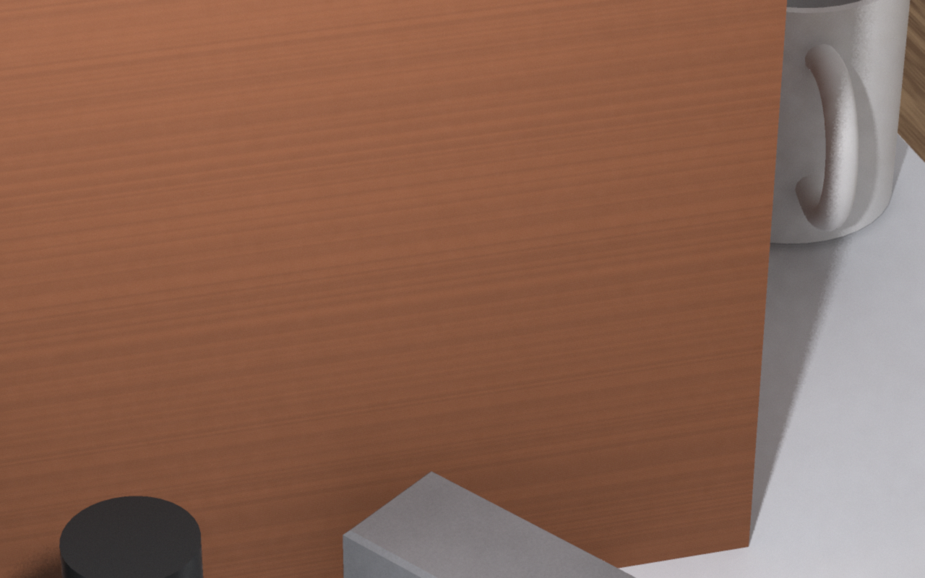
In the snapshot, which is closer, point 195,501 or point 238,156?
point 238,156

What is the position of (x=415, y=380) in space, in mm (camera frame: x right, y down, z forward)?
(-12, 24, 815)

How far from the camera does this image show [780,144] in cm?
97.9

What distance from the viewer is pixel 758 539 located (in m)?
0.88

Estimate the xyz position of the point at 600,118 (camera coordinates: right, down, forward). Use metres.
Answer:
(0.034, -0.042, 0.784)

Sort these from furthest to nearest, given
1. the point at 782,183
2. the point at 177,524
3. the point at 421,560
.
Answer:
the point at 782,183, the point at 421,560, the point at 177,524

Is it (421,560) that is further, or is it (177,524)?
(421,560)

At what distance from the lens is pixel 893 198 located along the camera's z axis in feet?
3.36

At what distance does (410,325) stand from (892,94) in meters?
0.25

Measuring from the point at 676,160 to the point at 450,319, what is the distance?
7.1cm

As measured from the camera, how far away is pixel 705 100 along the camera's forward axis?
31.05 inches

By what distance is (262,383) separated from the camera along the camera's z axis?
0.80 metres

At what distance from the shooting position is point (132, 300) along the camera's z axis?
77.8cm

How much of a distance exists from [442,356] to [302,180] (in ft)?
0.23

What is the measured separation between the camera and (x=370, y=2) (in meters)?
0.75

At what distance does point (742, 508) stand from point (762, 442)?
0.170 feet

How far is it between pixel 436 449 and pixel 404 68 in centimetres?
11.7

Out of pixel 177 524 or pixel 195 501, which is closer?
pixel 177 524

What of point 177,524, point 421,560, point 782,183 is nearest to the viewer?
point 177,524

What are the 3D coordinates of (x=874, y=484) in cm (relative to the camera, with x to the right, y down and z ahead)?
(11.8, 5.6, 90.0)

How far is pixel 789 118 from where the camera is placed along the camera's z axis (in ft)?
3.19

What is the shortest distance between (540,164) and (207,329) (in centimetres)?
9.3

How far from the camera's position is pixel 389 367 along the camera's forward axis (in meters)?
0.81
